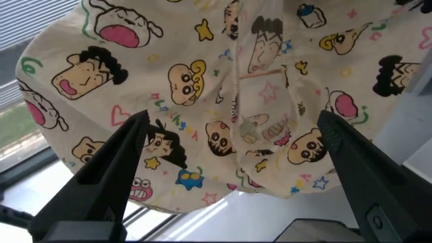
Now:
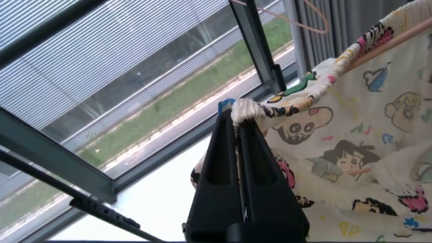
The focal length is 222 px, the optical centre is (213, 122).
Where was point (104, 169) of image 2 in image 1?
out of view
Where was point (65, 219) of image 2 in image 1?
out of view
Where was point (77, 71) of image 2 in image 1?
out of view
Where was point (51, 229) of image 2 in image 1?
out of view
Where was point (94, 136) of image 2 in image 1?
out of view
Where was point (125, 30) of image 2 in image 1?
out of view
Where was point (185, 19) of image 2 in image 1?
out of view
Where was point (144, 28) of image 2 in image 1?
out of view
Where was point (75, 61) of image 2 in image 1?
out of view
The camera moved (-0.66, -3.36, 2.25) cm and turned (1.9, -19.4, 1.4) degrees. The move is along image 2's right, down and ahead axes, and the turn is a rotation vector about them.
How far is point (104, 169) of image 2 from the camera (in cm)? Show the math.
Same point in image 1: out of view, so can't triangulate
Estimated depth ≈ 138.4 cm
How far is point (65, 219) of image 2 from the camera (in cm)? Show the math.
Same point in image 1: out of view, so can't triangulate
Estimated depth ≈ 141.0 cm
